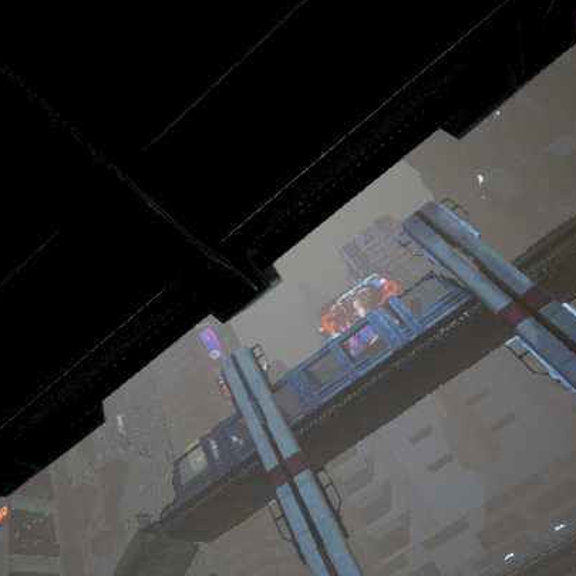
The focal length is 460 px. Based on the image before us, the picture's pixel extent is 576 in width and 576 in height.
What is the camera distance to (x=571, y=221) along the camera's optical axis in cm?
2452

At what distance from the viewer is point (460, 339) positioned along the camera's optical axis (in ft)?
81.6

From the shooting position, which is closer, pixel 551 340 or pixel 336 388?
pixel 551 340

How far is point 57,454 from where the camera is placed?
80.9 inches

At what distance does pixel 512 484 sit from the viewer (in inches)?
2967

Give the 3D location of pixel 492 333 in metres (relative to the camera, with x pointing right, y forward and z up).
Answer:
(11.18, 26.04, -2.71)

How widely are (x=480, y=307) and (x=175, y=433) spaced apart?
201 ft

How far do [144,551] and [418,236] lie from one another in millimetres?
24485

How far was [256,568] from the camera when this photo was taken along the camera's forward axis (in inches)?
2752

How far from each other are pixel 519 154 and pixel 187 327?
84.9m

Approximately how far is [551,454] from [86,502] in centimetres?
7217

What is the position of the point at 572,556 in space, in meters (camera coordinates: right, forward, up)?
(22.73, 36.83, -21.88)

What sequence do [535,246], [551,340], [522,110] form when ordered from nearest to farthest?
1. [551,340]
2. [535,246]
3. [522,110]

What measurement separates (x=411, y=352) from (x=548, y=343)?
6344mm

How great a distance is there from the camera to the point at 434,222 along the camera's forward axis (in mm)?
26748

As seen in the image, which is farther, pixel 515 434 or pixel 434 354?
pixel 515 434

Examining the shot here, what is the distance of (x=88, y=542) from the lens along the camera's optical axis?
178 ft

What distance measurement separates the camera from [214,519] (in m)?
27.1

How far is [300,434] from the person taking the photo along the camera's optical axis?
83.2ft

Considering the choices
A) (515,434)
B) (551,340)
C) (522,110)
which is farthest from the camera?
(515,434)

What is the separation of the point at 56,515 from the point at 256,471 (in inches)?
1241

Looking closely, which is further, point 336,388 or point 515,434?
point 515,434

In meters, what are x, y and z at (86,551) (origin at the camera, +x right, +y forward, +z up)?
(-26.10, 53.89, -34.03)
